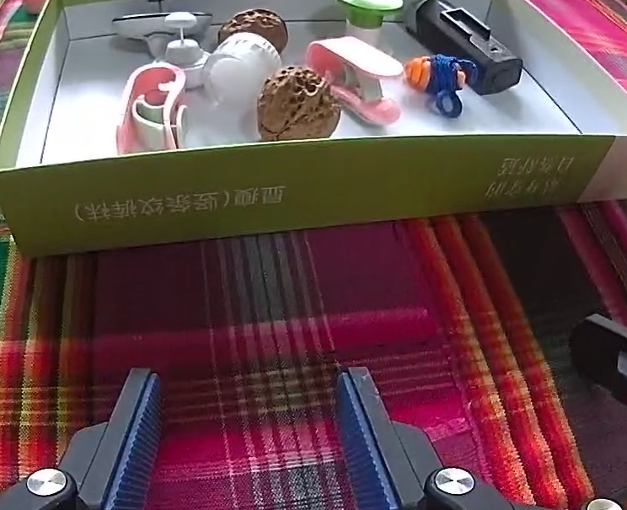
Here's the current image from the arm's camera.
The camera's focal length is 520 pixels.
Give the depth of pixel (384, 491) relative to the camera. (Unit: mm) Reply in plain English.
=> Looking through the camera, pixel (384, 491) is about 78 millimetres away.
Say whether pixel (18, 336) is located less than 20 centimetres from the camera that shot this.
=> yes
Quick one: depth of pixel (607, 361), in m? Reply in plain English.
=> The range from the camera to pixel (607, 361) is 0.131 metres.
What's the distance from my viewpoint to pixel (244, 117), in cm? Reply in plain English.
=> In this image, the depth of pixel (244, 117) is roughly 18.9 centimetres.
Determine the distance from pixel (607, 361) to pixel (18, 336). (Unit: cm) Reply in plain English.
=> Measured point to point, pixel (607, 361) and pixel (18, 336) are 16.7 centimetres apart.
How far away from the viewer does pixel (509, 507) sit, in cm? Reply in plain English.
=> Along the camera's viewing axis, pixel (509, 507) is 7.3 centimetres out.
